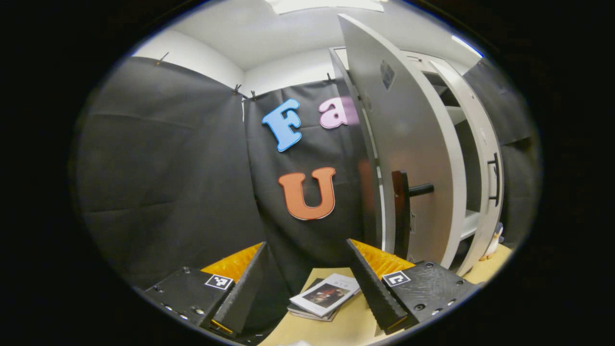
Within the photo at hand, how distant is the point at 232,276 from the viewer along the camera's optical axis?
7.5cm

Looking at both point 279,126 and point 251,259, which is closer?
point 251,259

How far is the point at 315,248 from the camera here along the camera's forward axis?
34.51 inches

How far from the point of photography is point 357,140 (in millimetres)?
434

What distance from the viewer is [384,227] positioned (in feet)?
1.00

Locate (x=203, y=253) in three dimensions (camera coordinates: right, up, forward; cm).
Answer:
(-45.9, -39.9, 48.4)

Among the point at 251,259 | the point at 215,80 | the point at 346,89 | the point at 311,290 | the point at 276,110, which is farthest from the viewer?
the point at 276,110

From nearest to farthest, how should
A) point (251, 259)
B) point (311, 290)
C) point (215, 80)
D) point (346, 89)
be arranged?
point (251, 259) → point (346, 89) → point (311, 290) → point (215, 80)

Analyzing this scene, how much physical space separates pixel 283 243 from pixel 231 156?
69.1 cm

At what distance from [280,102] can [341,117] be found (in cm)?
43.1

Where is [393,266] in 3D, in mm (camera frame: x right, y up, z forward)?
(64, -77, 80)

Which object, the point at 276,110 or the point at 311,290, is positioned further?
the point at 276,110

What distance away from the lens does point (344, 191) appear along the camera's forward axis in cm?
86.1

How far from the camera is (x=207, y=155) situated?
24.41 inches

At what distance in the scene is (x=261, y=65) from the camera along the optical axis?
140.2 cm

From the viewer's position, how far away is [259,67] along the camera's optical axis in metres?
1.41

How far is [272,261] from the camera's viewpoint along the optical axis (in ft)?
2.72

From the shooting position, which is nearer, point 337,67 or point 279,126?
point 337,67

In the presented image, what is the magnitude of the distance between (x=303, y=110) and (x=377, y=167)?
2.470 feet

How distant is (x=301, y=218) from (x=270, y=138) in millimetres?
609

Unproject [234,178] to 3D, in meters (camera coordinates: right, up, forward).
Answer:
(-0.390, -0.023, 0.762)

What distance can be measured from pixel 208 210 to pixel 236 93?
83.7cm

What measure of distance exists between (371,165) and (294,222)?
72.2cm
